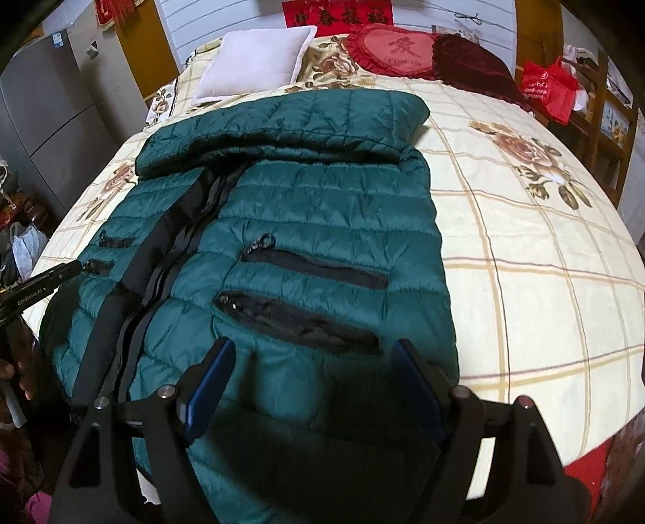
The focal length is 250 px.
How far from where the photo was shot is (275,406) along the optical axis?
0.118 meters

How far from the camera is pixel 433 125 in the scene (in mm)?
330

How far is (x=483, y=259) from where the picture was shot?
0.172 metres

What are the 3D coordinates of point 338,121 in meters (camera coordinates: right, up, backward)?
(0.030, 0.169, -0.232)

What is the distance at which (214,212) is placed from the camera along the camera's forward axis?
224mm

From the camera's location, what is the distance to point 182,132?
310mm

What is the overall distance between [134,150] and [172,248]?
26.58 inches

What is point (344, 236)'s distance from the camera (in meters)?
0.181

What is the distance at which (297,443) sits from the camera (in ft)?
0.342

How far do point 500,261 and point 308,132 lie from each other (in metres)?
0.224

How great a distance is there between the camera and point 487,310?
5.88 inches

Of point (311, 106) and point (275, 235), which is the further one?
point (311, 106)

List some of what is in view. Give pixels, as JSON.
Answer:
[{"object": "dark red cushion", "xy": [471, 65]}]

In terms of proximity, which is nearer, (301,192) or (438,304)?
(438,304)

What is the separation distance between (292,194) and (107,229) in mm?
291

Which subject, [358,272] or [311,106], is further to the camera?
[311,106]

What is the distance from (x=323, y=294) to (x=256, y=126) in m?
0.205

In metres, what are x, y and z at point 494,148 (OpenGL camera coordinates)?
(0.294, 0.204, -0.276)
